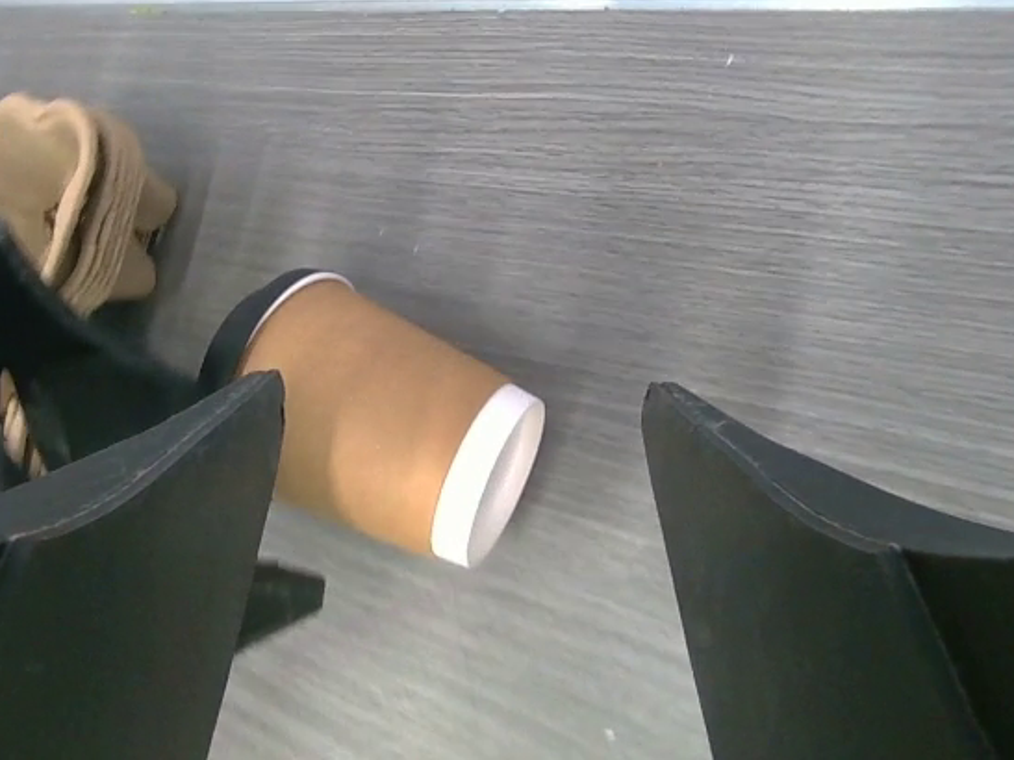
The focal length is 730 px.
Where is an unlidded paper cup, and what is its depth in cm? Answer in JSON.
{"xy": [410, 440], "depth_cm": 22.0}
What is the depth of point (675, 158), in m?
0.273
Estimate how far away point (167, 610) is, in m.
0.095
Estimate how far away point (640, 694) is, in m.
0.244
